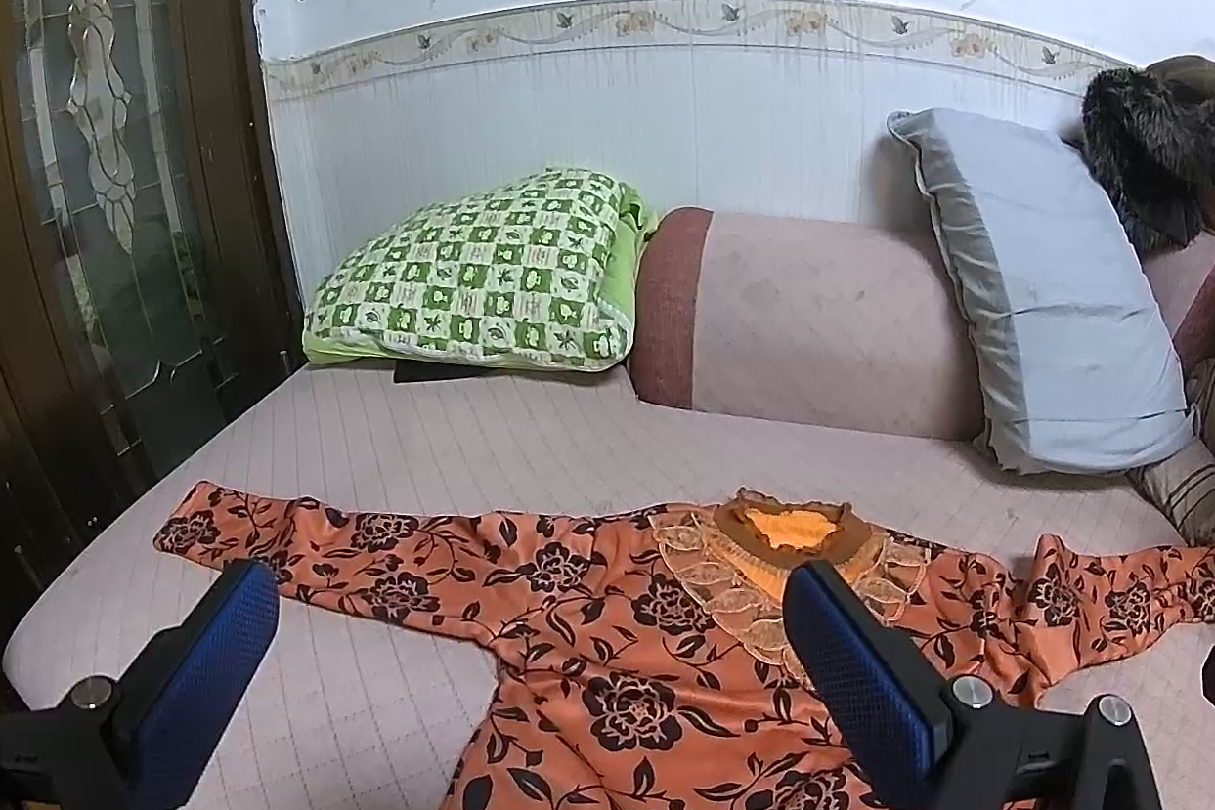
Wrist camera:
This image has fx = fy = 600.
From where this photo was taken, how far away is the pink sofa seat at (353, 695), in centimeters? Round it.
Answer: 43 centimeters.
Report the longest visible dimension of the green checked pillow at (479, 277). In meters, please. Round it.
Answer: 0.49 meters.
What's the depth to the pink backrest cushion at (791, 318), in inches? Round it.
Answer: 30 inches.
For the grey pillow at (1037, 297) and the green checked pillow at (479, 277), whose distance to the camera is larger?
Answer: The green checked pillow.
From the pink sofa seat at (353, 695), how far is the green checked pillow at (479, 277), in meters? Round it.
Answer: 0.60 meters.
